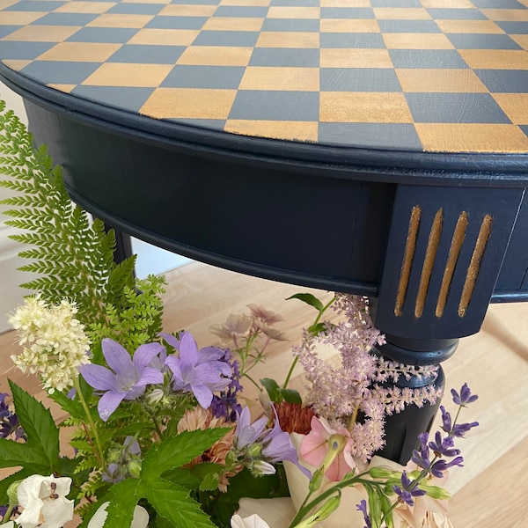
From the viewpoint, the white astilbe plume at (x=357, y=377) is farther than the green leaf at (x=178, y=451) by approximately 12 centimetres.
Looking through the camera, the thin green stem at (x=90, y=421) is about 44 centimetres away.
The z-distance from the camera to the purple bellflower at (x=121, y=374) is 44 centimetres.
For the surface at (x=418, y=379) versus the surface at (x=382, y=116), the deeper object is the surface at (x=418, y=379).
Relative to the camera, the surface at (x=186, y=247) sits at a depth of 56 centimetres.
